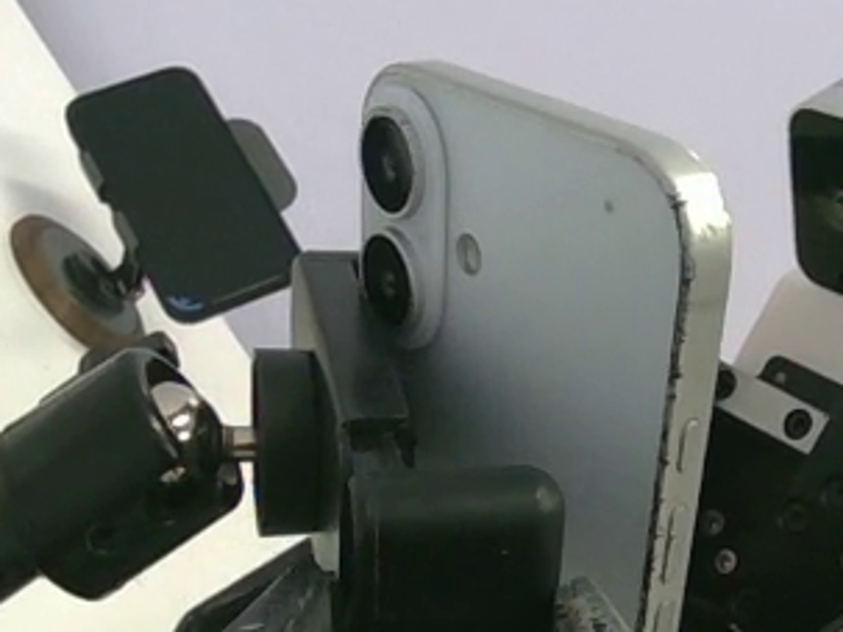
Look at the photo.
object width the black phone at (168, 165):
70 mm.
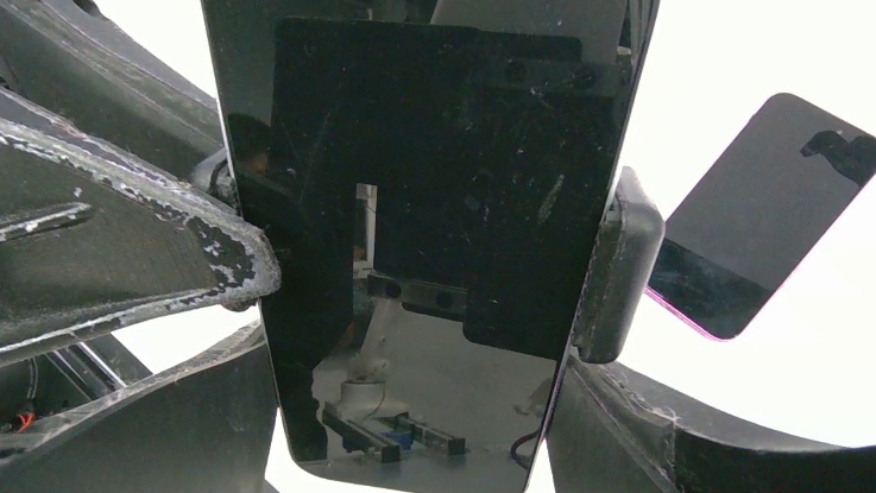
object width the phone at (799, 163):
70 mm.
